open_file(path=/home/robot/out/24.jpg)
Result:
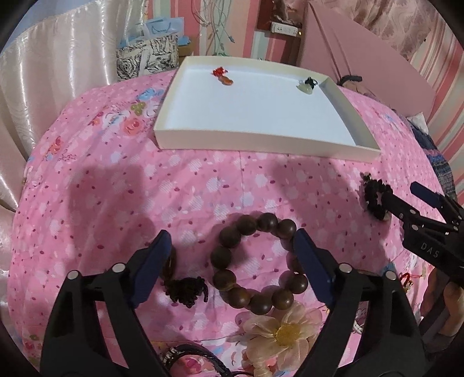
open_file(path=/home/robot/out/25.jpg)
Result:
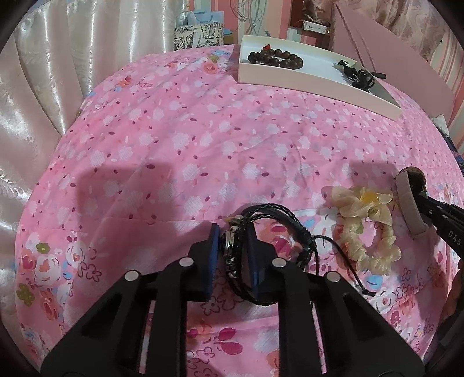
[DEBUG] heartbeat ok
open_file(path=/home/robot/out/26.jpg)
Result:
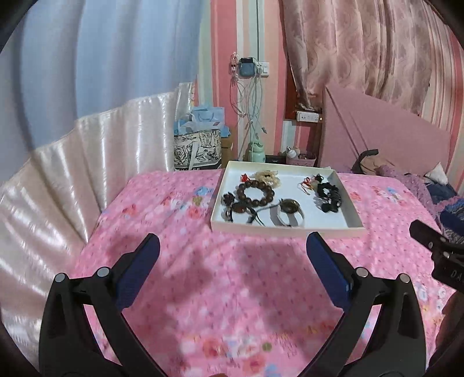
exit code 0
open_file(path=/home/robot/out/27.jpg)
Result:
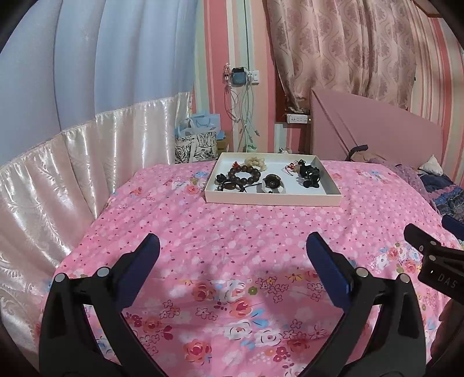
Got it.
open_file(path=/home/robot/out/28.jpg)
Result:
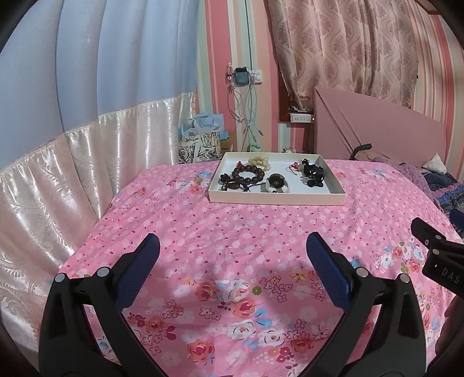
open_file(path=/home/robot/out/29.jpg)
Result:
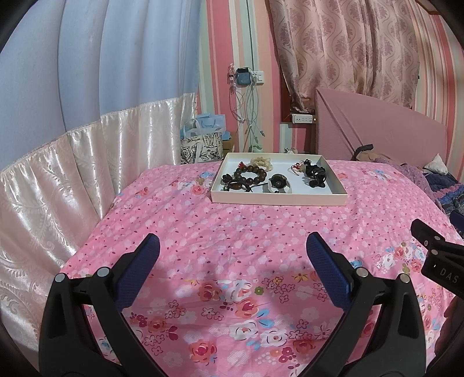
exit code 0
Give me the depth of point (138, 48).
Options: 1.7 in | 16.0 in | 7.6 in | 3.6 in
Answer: 16.0 in
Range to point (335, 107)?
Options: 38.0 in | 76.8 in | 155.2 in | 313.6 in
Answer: 38.0 in
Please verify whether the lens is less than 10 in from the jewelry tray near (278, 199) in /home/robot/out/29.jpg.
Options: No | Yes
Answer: No
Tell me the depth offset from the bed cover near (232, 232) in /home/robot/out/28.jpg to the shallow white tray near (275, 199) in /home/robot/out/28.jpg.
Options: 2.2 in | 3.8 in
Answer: 2.2 in
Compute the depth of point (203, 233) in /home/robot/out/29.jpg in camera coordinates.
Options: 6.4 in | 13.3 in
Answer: 13.3 in
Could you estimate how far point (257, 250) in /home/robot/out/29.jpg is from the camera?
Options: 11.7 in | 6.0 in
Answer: 11.7 in
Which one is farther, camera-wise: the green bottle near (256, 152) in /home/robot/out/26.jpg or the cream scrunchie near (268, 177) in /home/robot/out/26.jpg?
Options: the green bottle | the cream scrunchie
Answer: the green bottle
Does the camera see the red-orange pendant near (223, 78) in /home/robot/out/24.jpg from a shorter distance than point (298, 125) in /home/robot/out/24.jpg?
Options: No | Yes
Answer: No
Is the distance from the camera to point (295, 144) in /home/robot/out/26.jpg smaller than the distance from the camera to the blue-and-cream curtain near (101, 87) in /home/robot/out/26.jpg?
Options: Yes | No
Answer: No
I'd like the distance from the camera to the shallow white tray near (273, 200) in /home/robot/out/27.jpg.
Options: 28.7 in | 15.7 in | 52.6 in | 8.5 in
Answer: 15.7 in
